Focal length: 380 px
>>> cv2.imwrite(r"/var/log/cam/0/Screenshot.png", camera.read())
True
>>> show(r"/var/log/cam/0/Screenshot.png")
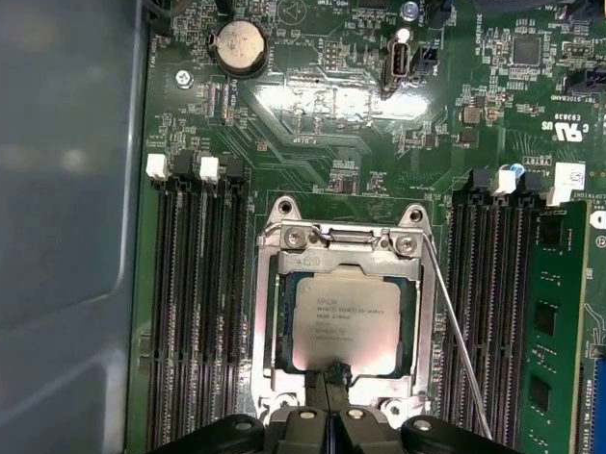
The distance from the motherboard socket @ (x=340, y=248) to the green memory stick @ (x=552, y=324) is 9 centimeters.
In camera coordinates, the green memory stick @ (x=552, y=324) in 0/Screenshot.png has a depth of 14 centimeters.
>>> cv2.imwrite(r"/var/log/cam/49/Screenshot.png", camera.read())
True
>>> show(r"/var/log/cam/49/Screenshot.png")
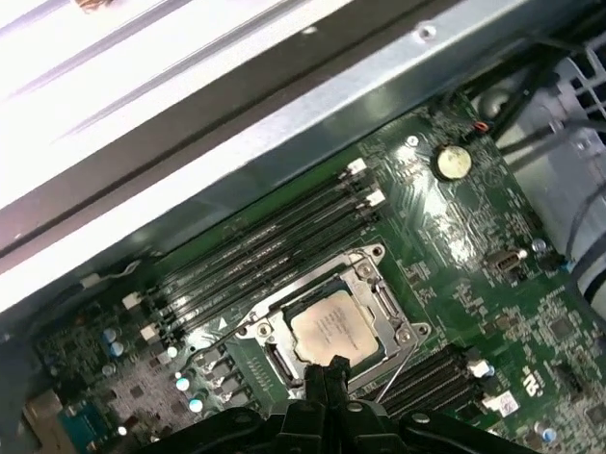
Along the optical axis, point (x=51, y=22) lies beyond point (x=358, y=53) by 16 centimeters.
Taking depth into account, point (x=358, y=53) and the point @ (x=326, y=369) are 12 centimeters apart.
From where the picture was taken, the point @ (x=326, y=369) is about 15 centimeters away.
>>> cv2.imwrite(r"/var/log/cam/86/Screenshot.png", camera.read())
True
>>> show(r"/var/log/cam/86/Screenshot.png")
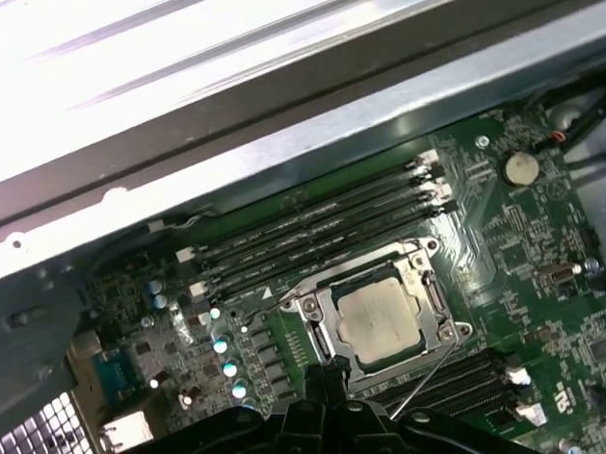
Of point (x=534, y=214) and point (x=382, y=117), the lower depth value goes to point (x=382, y=117).
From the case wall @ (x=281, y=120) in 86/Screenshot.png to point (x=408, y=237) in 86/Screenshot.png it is 17 centimeters.
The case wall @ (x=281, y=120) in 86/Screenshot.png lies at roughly 8 centimeters from the camera.
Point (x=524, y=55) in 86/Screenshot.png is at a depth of 8 centimeters.
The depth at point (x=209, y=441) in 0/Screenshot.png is 9 centimeters.
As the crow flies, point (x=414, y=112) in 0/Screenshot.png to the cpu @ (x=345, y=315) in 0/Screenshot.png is 9 centimeters.
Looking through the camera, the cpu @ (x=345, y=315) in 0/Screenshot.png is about 16 centimeters away.
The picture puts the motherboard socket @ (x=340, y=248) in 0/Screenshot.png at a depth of 16 centimeters.
